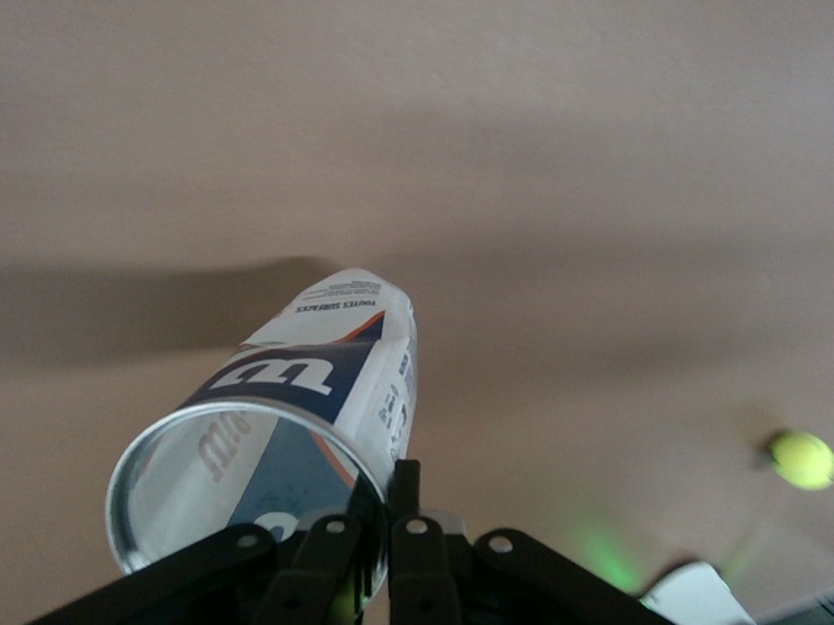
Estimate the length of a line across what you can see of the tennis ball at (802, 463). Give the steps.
Real size ≈ 7.3 cm
Edges: (802, 432), (802, 488)
Size in pixels = 488 − 432 = 56 px
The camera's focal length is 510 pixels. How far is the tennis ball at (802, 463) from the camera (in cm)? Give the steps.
Distance from the camera = focal length × real size ÷ size in pixels = 510 × 7.3 ÷ 56 = 66.5 cm
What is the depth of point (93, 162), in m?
0.276
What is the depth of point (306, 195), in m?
0.325
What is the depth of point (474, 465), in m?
0.483
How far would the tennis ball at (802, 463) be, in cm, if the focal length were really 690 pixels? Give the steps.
Distance from the camera = focal length × real size ÷ size in pixels = 690 × 7.3 ÷ 56 = 89.9 cm
